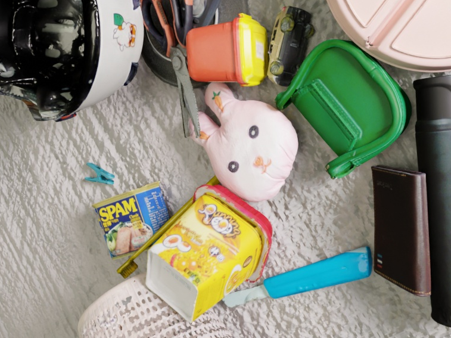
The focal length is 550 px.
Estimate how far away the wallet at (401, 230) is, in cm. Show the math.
Opposite edges: (400, 168), (402, 288)
Real size: about 12.6 cm
Size in pixels = sqrt((402 - 400)^2 + (288 - 168)^2) = 120 px
Depth = focal length * real size / size in pixels = 550 * 12.6 / 120 = 57.8 cm
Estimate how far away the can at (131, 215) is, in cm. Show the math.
Opposite edges: (103, 234), (169, 211)
Real size: about 9.6 cm
Size in pixels = sqrt((169 - 103)^2 + (234 - 211)^2) = 70 px
Depth = focal length * real size / size in pixels = 550 * 9.6 / 70 = 75.4 cm
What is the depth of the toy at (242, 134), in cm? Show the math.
Opposite edges: (197, 114), (294, 160)
Real size: about 13.2 cm
Size in pixels = sqrt((294 - 197)^2 + (160 - 114)^2) = 107 px
Depth = focal length * real size / size in pixels = 550 * 13.2 / 107 = 67.9 cm
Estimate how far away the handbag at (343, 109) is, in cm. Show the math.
Opposite edges: (308, 54), (383, 150)
Real size: about 13.2 cm
Size in pixels = sqrt((383 - 308)^2 + (150 - 54)^2) = 122 px
Depth = focal length * real size / size in pixels = 550 * 13.2 / 122 = 59.5 cm
